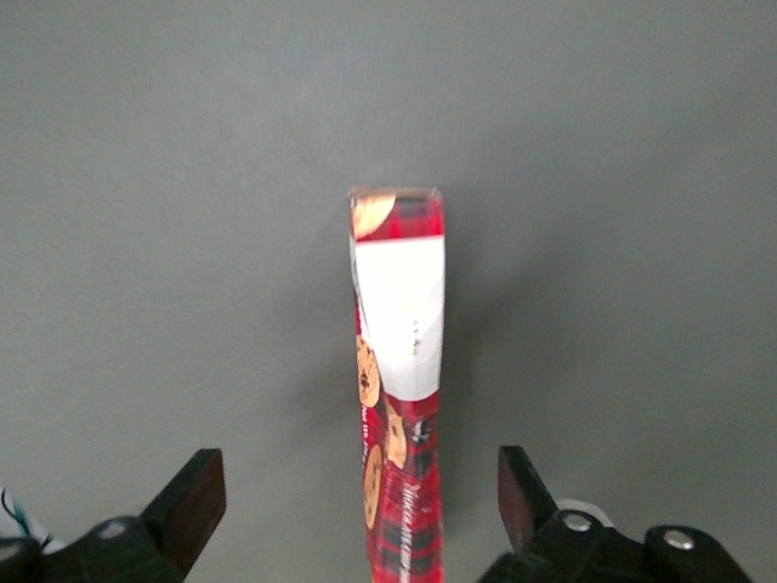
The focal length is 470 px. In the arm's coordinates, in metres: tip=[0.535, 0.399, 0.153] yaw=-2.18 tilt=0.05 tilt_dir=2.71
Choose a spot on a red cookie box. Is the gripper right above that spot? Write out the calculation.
Red cookie box: at (400, 377)
Going straight down, the gripper lands at: (366, 362)
Offset right in the image ≈ 0.017 m
Offset up in the image ≈ -0.002 m
Image right, in the arm's axes = (cos(yaw), sin(yaw)) = (cos(-2.18), sin(-2.18)) = (-0.572, -0.820)
Image up, in the arm's axes = (-sin(yaw), cos(yaw)) = (0.820, -0.572)
Move = offset right × image right + offset up × image up = 0.017 × (-0.572, -0.820) + (-0.002) × (0.820, -0.572) = (-0.011, -0.013) m
New position = tip + move = (0.535, 0.399) + (-0.011, -0.013) = (0.524, 0.386) m
Length of the move = √((-0.011)² + (-0.013)²) = 0.017 m
Lined up (within 0.02 m)? 0.017 < 0.02, so yes
